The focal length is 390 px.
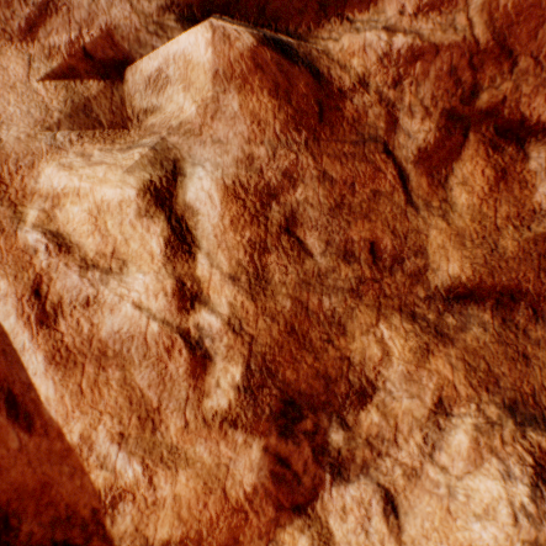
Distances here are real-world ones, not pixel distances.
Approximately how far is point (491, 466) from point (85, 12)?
6225mm

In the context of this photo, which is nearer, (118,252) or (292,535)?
(118,252)

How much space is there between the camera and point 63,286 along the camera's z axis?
3539mm

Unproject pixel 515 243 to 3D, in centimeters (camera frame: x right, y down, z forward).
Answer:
(258, -33, 449)

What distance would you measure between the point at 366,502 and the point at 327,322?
5.92 feet

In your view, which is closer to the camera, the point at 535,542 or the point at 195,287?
the point at 195,287

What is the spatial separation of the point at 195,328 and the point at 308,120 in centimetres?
232

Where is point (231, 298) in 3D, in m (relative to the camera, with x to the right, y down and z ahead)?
(-0.41, 0.24, 3.72)

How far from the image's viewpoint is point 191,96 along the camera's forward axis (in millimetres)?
3806

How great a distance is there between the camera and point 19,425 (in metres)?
3.46

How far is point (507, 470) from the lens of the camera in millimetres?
4096

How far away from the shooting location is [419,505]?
13.2ft

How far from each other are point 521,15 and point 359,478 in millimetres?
4804

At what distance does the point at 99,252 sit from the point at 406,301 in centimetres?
312

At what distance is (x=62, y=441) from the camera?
3.48 meters

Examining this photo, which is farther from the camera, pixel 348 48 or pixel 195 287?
pixel 348 48

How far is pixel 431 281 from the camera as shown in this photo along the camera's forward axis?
432cm

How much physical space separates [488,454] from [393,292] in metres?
1.81

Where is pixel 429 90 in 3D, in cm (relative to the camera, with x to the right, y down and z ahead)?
(159, -188, 417)

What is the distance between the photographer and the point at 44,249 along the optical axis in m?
3.59

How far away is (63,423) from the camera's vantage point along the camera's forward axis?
3.49 metres
